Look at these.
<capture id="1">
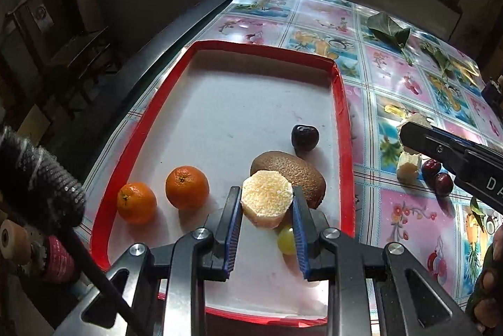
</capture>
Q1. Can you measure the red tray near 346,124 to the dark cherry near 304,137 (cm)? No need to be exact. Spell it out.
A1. Five centimetres.

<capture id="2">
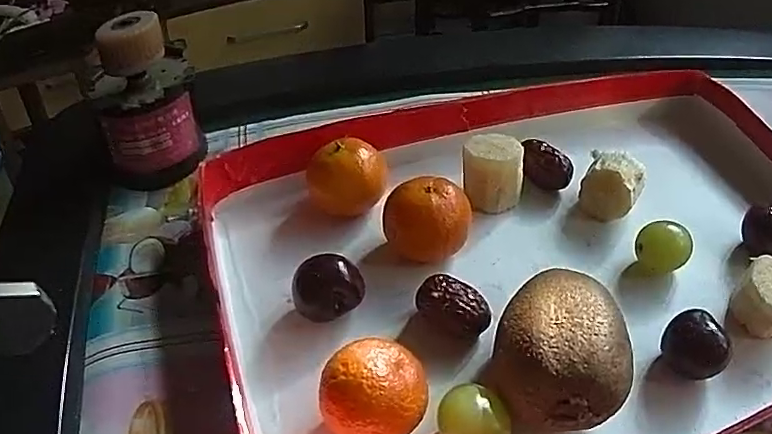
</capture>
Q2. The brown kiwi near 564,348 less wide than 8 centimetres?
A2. Yes.

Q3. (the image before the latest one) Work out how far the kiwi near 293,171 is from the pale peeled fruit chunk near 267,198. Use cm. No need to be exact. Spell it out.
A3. Five centimetres.

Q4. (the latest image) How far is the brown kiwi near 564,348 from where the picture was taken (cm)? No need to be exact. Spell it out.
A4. Nineteen centimetres.

